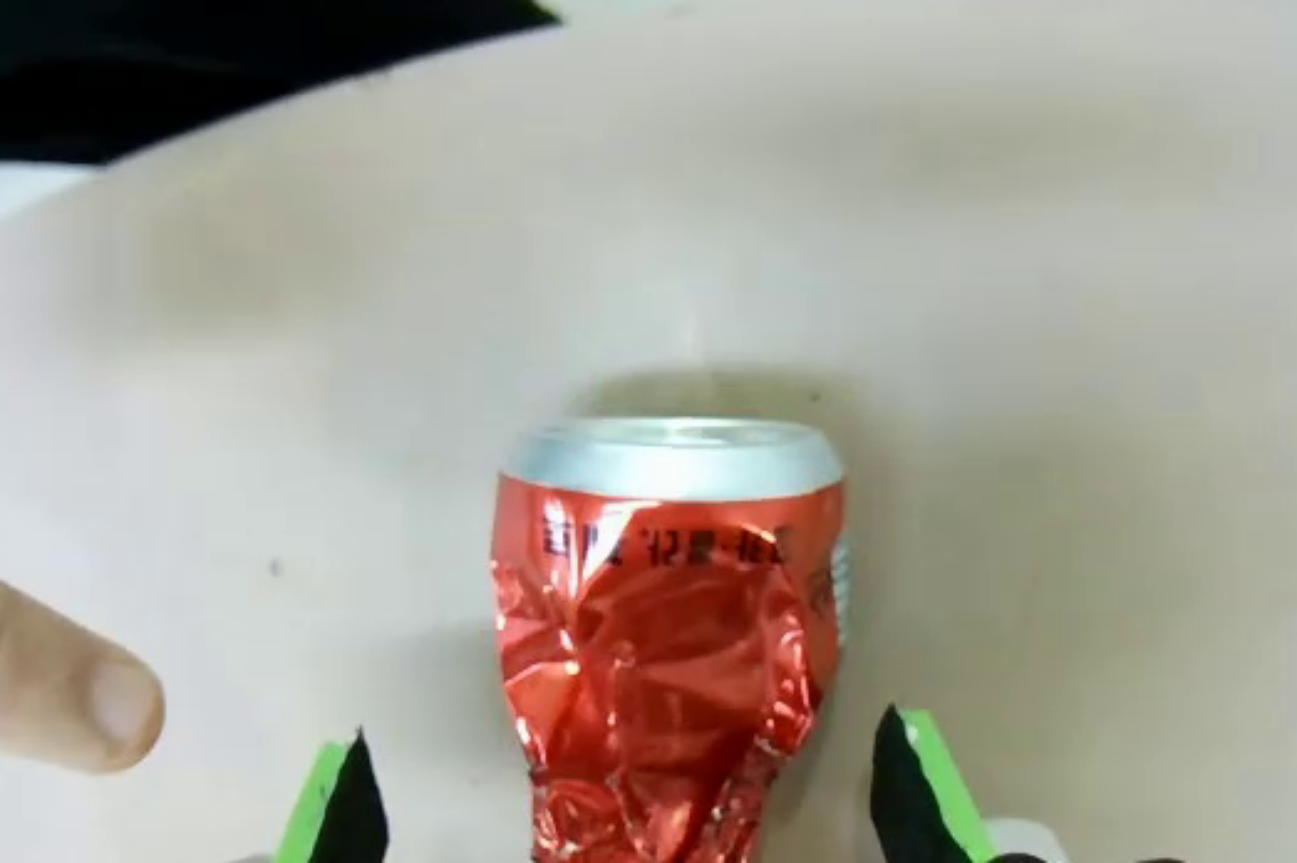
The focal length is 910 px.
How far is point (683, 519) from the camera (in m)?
0.116
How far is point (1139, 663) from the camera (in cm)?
14.7
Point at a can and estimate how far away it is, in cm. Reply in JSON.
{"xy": [670, 579], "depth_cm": 12.0}
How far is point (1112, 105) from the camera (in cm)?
12.8
